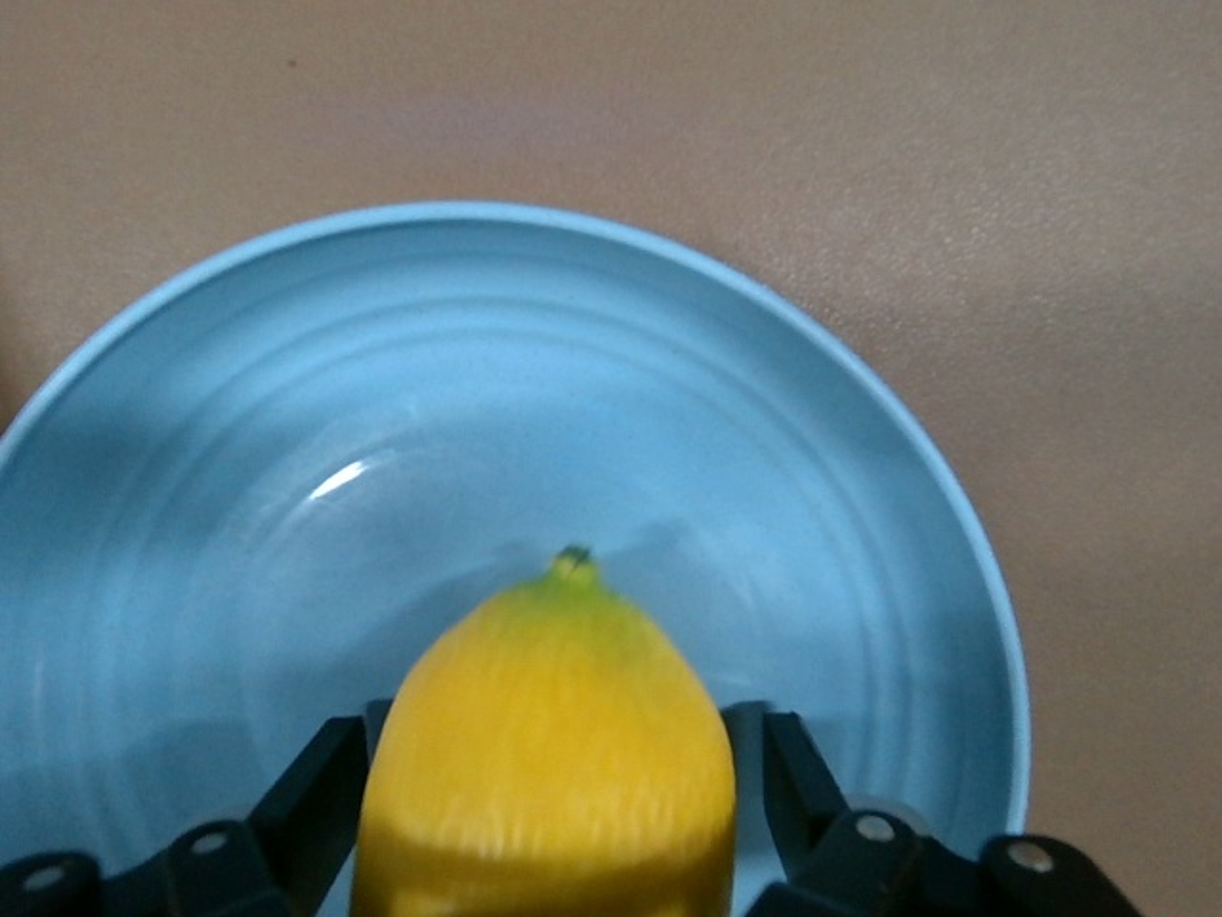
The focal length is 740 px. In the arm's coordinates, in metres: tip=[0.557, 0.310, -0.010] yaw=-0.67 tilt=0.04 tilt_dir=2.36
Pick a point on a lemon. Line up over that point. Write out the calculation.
Lemon: pixel (547, 747)
Going straight down, the gripper lands at: (567, 730)
Gap right in the image ≈ 0.004 m
Gap up in the image ≈ 0.026 m (as if seen from straight overhead; perspective puts the point's pixel below the landing spot)
Image right, in the arm's axes = (cos(yaw), sin(yaw)) = (cos(-0.67), sin(-0.67)) = (0.784, -0.621)
Image up, in the arm's axes = (-sin(yaw), cos(yaw)) = (0.621, 0.784)
Move = gap right × image right + gap up × image up = 0.004 × (0.784, -0.621) + 0.026 × (0.621, 0.784) = (0.019, 0.018) m
New position = tip + move = (0.557, 0.310) + (0.019, 0.018) = (0.576, 0.328) m
Distance to move = √(0.019² + 0.018²) = 0.026 m
Lined up before the move (within 0.02 m)? 0.026 ≥ 0.02, so no
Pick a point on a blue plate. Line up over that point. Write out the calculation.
Blue plate: pixel (478, 383)
Going straight down, the gripper lands at: (567, 730)
Gap right in the image ≈ -0.014 m
Gap up in the image ≈ 0.077 m
Image right, in the arm's axes = (cos(yaw), sin(yaw)) = (cos(-0.67), sin(-0.67)) = (0.784, -0.621)
Image up, in the arm's axes = (-sin(yaw), cos(yaw)) = (0.621, 0.784)
Move = gap right × image right + gap up × image up = -0.014 × (0.784, -0.621) + 0.077 × (0.621, 0.784) = (0.037, 0.069) m
New position = tip + move = (0.557, 0.310) + (0.037, 0.069) = (0.594, 0.379) m
Distance to move = √(0.037² + 0.069²) = 0.078 m
Lined up before the move (within 0.02 m)? 0.078 ≥ 0.02, so no
